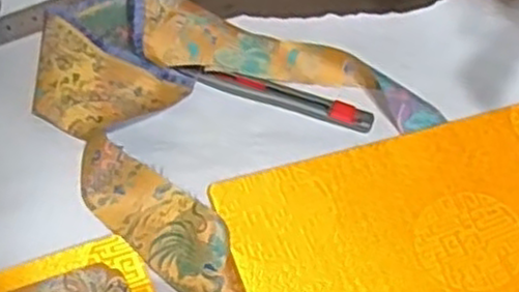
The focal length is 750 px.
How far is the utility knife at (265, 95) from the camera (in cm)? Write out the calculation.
Opposite edges: (181, 70), (374, 123)
Actual size across the view ~ 13.7 cm
Apparent size = sqrt((374 - 181)**2 + (123 - 70)**2) = 200 px
Depth = focal length * actual size / apparent size = 750 * 13.7 / 200 = 51.4 cm
